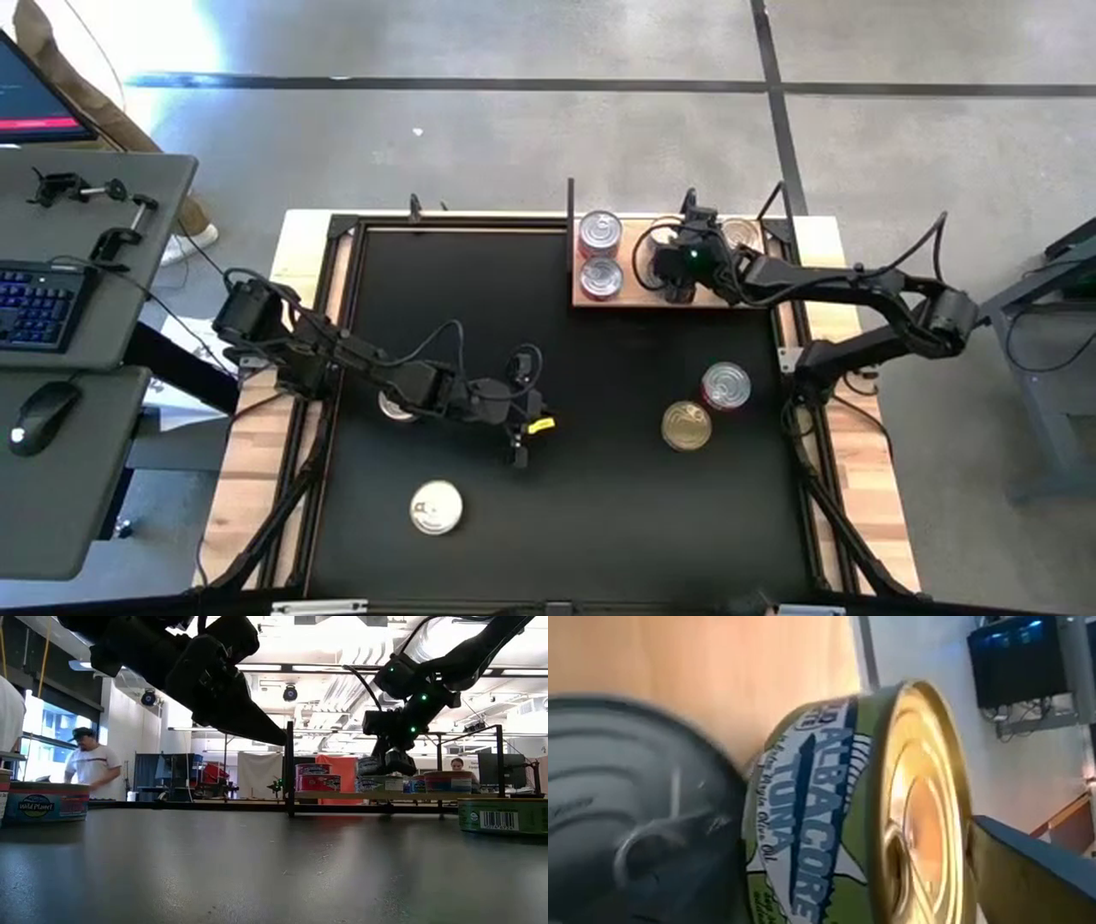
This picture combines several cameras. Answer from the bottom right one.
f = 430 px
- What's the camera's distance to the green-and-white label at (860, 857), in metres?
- 0.078 m
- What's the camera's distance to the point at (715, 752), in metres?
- 0.116 m
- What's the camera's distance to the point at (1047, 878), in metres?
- 0.073 m
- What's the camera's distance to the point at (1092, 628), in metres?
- 2.589 m
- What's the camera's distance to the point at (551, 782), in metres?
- 0.087 m
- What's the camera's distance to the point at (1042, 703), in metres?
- 2.543 m
